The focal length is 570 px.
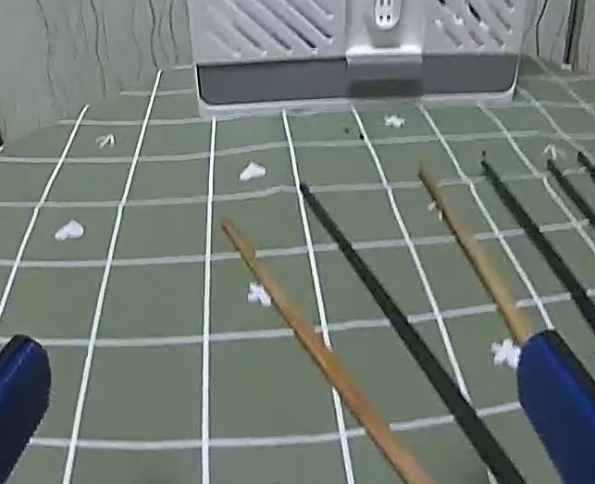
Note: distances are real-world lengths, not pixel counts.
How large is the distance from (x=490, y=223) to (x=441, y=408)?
0.393 feet

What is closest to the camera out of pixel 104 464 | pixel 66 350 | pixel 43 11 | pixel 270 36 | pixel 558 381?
pixel 558 381

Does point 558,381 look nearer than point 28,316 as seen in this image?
Yes

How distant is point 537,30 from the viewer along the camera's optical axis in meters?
0.676

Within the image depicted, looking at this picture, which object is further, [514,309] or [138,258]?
[138,258]

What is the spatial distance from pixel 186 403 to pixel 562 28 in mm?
702

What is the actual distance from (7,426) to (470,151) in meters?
0.315

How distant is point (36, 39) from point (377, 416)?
79.7 cm

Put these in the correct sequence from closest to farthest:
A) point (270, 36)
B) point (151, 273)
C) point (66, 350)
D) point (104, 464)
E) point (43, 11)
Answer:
point (104, 464) → point (66, 350) → point (151, 273) → point (270, 36) → point (43, 11)

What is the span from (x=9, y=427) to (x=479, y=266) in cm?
21.7

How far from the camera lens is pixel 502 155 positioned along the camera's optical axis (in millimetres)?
340

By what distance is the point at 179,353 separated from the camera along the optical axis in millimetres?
223

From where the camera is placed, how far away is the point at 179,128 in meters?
0.375

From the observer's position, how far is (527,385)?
0.108 metres

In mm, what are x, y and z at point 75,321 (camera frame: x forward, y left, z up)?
(234, 96, -36)

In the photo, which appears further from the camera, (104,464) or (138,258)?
(138,258)

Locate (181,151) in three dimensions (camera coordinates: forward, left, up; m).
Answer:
(0.349, 0.073, 0.056)

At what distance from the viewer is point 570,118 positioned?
1.264 feet

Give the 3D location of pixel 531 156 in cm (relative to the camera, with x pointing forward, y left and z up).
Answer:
(34.0, -15.0, 5.2)

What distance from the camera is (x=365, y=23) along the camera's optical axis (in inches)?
14.20

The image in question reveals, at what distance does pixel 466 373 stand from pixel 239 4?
0.260 meters

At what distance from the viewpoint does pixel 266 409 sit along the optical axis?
20.4cm

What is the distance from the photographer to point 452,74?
387 millimetres
